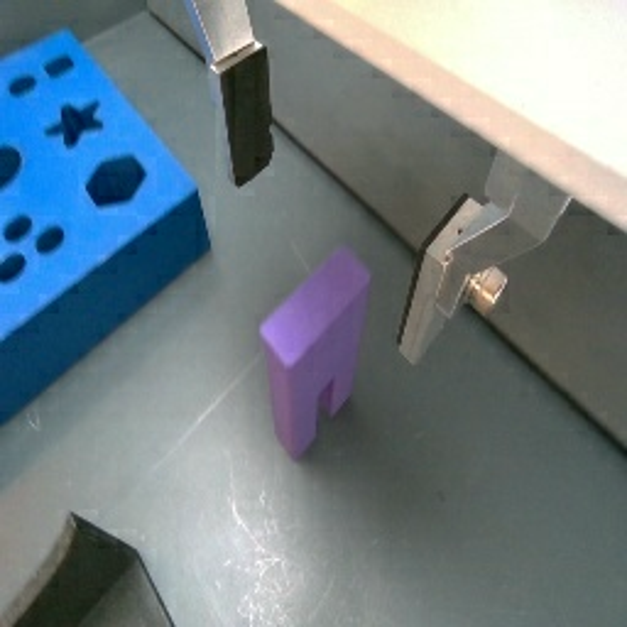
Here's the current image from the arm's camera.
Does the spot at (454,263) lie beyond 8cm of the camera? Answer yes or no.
yes
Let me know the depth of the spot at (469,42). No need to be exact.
3in
